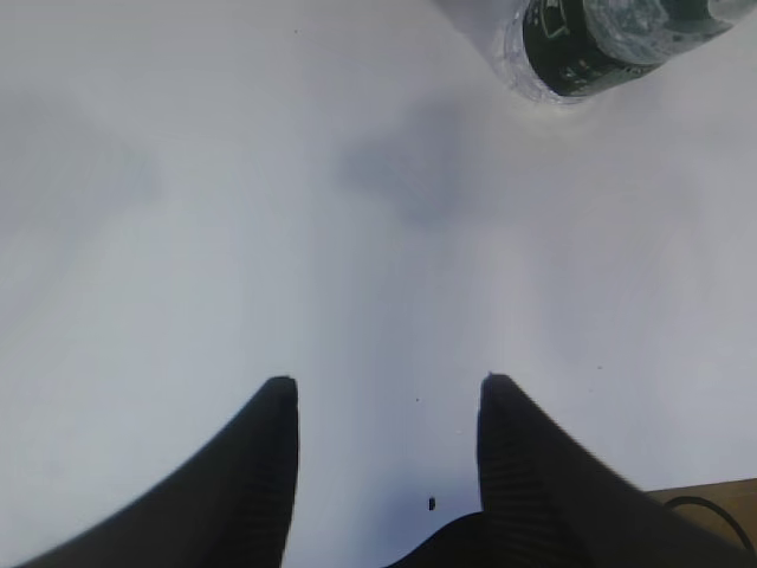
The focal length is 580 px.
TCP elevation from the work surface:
171 millimeters.
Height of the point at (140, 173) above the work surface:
0 millimeters.
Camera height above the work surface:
287 millimeters.
